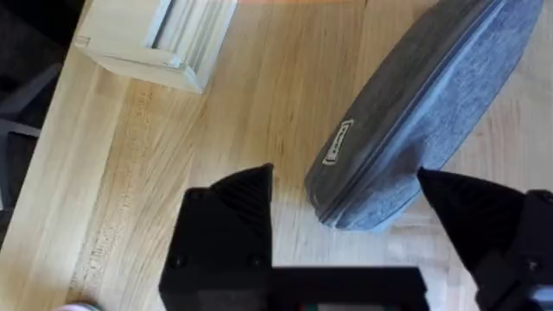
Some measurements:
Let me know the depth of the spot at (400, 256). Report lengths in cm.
25.1 cm
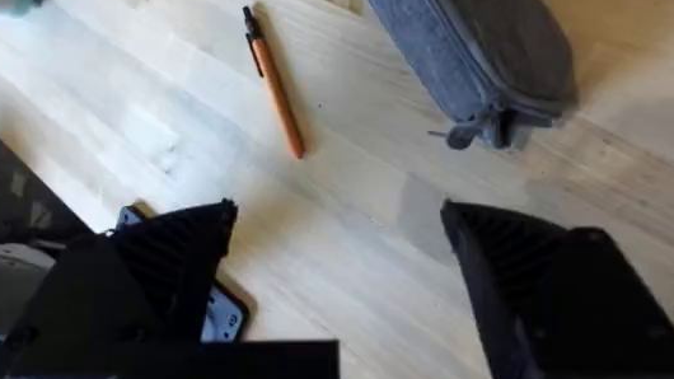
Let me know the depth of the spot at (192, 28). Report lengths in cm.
45.5 cm
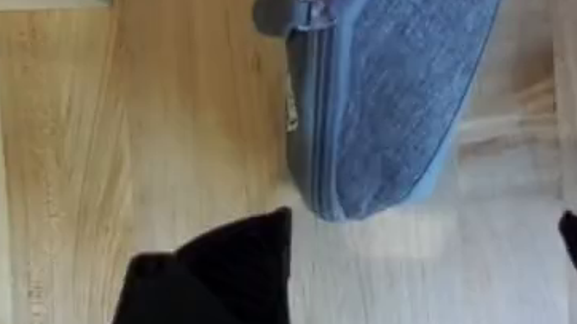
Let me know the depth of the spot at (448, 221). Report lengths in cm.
28.5 cm
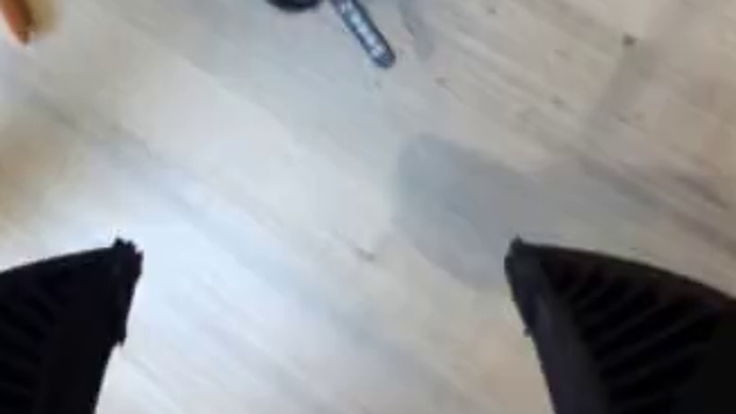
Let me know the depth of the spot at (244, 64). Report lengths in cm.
33.4 cm
